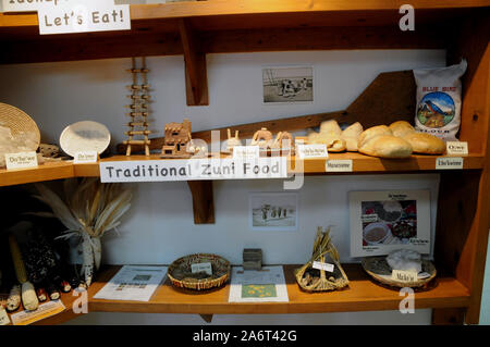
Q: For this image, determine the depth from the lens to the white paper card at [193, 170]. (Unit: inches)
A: 46.2 inches or so.
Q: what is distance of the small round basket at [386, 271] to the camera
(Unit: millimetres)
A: It's about 1400 millimetres away.
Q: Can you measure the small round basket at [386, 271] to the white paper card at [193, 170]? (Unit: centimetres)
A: Around 82.3 centimetres, point to point.
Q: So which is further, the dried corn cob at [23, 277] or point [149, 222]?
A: Point [149, 222], I'd say.
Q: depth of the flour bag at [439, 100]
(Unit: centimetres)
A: Roughly 133.6 centimetres.
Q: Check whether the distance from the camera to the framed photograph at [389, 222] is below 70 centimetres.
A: No.
